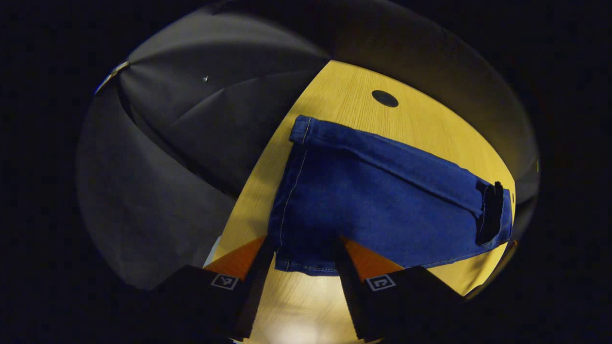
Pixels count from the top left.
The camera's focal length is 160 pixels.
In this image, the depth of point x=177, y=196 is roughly 13.2 inches.
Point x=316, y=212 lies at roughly 6.2 inches from the camera.
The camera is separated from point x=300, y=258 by 5.3 inches.
